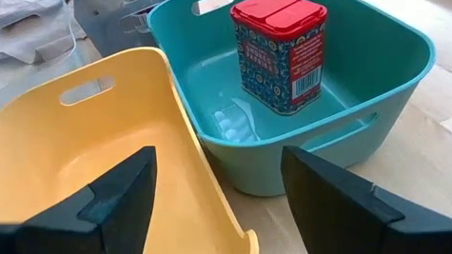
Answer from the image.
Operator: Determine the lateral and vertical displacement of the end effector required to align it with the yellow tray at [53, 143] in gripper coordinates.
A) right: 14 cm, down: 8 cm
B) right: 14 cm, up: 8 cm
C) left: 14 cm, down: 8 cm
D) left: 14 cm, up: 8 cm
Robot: C)
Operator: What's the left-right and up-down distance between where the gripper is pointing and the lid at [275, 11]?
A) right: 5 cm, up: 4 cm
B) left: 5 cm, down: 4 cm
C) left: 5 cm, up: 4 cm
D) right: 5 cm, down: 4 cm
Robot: A)
